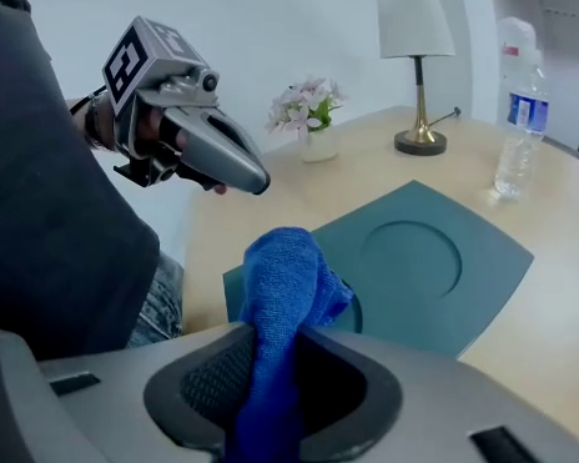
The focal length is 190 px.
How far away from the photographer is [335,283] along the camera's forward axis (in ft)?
0.38

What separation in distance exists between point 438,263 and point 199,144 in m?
0.21

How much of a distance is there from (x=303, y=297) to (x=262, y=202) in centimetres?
31.3

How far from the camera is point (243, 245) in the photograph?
310 mm

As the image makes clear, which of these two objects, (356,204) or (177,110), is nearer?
(177,110)

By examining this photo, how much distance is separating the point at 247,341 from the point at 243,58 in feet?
2.33

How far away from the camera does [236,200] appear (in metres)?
0.44

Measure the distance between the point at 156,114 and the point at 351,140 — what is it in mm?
522

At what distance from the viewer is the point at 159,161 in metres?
0.16

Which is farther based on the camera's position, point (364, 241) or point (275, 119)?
point (275, 119)

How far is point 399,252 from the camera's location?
0.461 feet

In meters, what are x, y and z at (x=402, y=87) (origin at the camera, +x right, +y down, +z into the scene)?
(0.537, -0.672, 0.686)

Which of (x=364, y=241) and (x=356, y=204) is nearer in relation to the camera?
(x=364, y=241)

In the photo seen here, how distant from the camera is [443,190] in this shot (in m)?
0.27

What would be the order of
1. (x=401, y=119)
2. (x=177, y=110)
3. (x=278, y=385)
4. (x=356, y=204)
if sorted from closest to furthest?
(x=278, y=385) < (x=177, y=110) < (x=356, y=204) < (x=401, y=119)

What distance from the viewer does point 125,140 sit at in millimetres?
123

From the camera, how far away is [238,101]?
0.52 metres

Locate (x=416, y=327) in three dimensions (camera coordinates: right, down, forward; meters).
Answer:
(0.079, 0.060, 0.098)

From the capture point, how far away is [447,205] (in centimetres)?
15.7

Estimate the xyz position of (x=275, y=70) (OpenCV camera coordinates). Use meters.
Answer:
(-0.042, -0.528, 0.504)

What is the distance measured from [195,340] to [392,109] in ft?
3.20

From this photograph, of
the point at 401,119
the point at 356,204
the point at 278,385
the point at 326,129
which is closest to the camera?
the point at 278,385

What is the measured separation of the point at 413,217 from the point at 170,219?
707 mm
